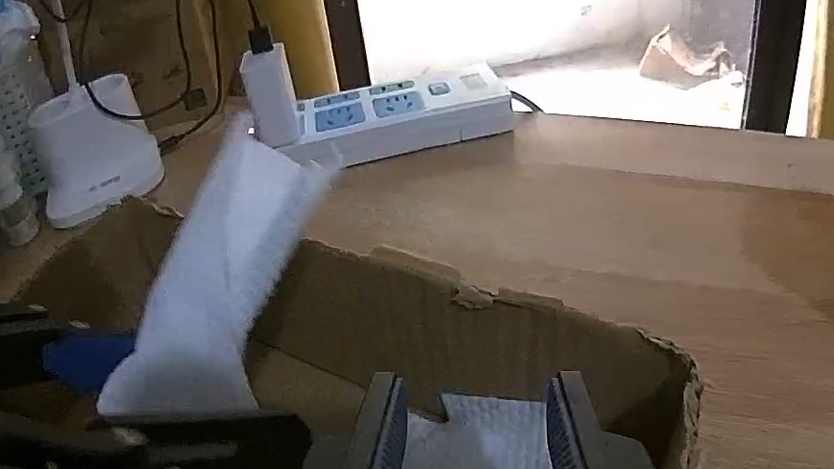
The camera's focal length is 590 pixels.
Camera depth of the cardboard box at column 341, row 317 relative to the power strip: closer.
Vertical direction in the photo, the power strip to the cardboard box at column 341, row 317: down.
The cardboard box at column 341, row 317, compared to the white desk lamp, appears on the right side in the image.
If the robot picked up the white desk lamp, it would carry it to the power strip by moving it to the right in the frame.
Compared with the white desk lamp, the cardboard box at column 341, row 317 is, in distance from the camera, closer.
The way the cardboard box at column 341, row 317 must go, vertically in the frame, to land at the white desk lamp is up.
